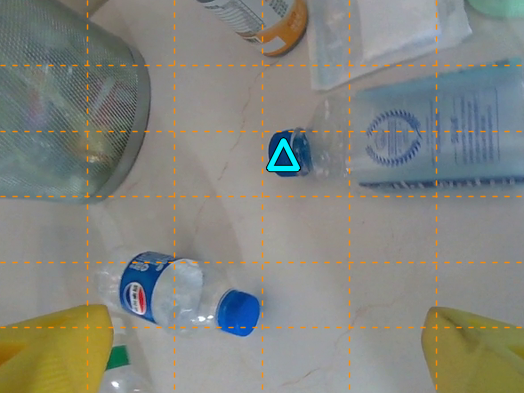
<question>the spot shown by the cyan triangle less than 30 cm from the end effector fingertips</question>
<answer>yes</answer>
